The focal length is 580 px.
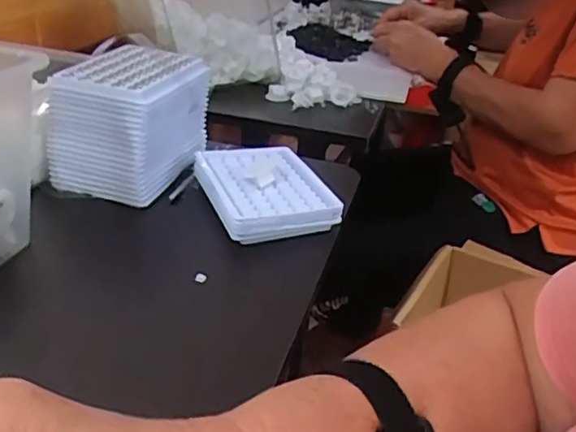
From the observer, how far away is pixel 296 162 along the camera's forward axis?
21.36 inches

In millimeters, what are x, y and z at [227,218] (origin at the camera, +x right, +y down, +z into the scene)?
(-48, 2, 462)

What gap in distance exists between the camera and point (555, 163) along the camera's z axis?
2.707 ft

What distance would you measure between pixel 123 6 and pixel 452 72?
595mm

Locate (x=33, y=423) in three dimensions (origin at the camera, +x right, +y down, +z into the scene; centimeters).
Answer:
(-7.1, 5.8, 16.4)

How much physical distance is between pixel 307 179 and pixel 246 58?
0.277 metres

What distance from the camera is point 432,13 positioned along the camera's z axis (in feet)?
3.312

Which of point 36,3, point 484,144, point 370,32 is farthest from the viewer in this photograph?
point 370,32

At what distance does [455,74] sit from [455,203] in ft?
0.869

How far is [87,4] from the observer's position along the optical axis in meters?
0.865

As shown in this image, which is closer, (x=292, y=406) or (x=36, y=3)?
(x=292, y=406)

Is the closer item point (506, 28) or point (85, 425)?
point (85, 425)

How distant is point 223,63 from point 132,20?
13.2 cm

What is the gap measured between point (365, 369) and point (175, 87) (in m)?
0.312

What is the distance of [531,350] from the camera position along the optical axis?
1.002 feet

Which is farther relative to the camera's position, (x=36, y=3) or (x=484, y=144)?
(x=484, y=144)

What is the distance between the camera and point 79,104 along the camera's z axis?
476mm

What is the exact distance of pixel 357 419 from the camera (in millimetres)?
236

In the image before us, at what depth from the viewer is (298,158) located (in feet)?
1.767

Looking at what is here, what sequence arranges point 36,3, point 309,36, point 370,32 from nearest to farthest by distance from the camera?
point 36,3 → point 309,36 → point 370,32

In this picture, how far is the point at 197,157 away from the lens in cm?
53.0

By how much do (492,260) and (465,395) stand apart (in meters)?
0.541

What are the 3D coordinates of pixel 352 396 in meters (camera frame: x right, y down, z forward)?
(0.028, 0.077, 0.244)
